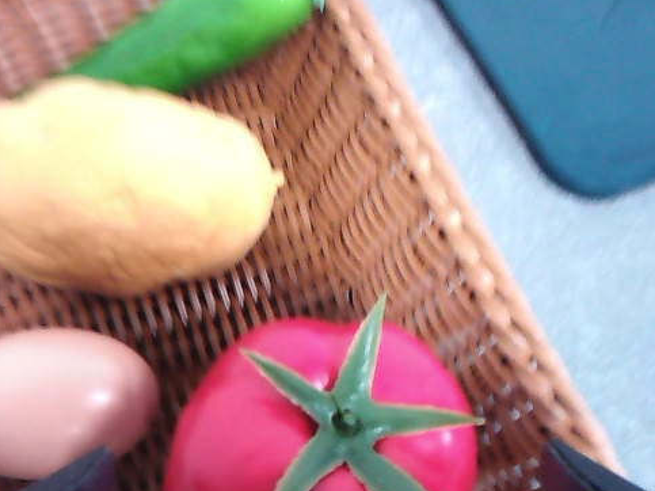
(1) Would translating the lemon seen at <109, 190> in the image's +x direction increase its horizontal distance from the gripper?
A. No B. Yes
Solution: A. No
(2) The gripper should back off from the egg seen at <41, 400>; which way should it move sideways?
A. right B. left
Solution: A. right
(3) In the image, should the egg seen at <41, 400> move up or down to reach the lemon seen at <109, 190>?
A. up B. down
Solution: A. up
